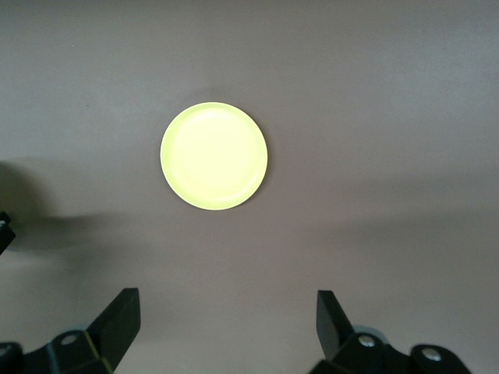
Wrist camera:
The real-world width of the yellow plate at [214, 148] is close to 18.6 cm.
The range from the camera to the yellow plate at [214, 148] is 53.1 cm.
